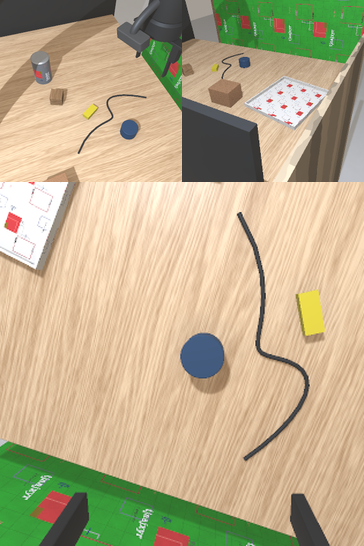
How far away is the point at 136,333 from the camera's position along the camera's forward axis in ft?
1.418

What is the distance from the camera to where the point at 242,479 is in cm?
45.4

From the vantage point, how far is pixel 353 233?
0.371 metres

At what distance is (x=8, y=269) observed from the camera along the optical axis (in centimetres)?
43.9

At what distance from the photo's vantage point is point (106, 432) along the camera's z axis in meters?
0.467

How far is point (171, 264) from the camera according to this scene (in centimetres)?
40.8

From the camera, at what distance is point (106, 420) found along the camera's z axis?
1.523 feet

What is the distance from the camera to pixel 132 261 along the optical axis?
16.31 inches

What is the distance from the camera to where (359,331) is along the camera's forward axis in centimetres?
39.2
